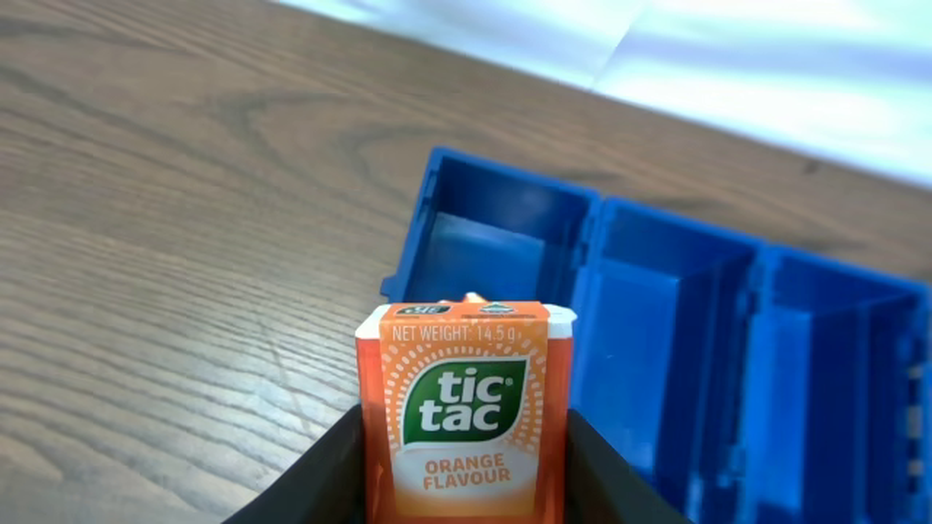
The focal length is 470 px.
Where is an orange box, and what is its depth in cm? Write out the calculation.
Pixel: (463, 361)
Edge pixels: (363, 411), (565, 411)
Size in the image = 565 - 363 = 202 px
Actual size ~ 3.2 cm
Distance from the camera = focal length * actual size / size in the image = 470 * 3.2 / 202 = 7.4 cm
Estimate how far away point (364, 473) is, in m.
0.075
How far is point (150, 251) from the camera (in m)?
0.314
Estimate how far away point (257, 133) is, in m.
0.342
